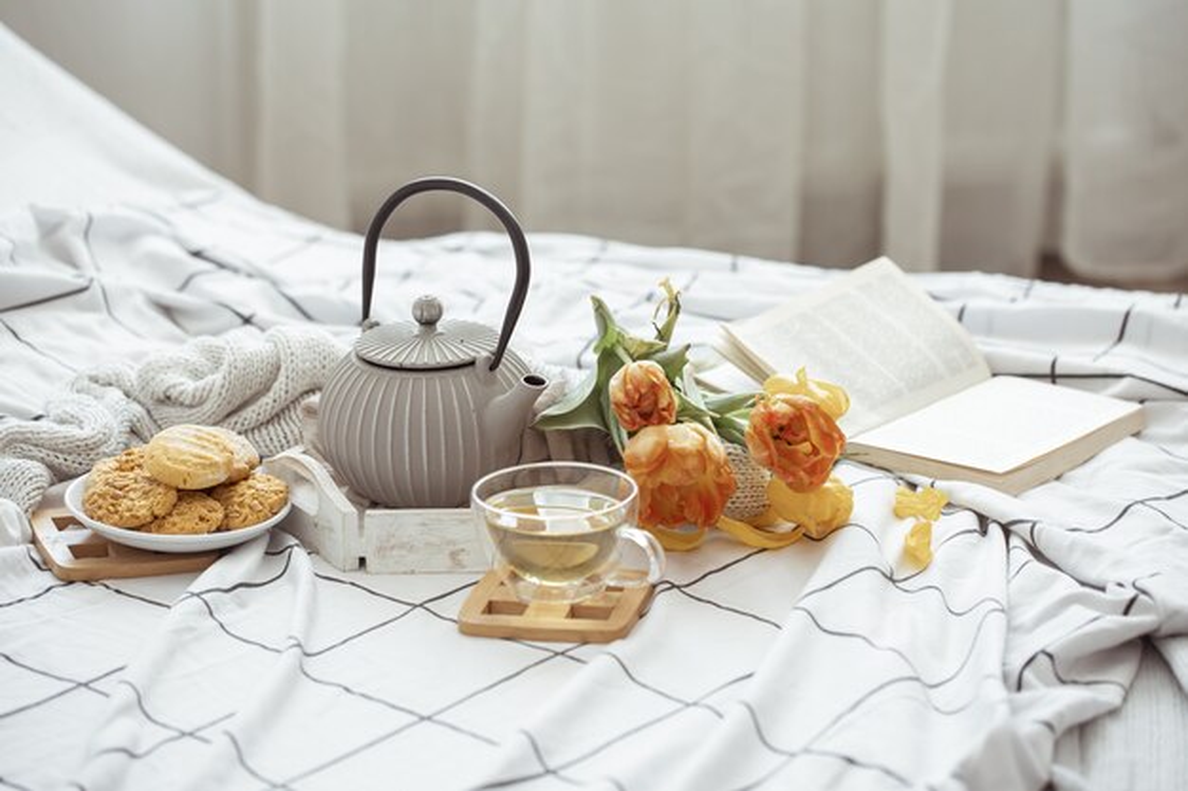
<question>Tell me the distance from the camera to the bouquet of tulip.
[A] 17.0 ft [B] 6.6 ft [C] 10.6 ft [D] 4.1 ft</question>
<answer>D</answer>
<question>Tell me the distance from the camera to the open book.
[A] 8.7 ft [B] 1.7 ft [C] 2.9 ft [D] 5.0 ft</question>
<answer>D</answer>
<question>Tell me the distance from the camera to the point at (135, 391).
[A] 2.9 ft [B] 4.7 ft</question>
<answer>B</answer>
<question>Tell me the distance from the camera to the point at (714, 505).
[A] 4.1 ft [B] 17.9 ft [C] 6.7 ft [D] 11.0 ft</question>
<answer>A</answer>
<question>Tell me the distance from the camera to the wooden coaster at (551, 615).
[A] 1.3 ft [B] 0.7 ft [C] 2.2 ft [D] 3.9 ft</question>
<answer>D</answer>
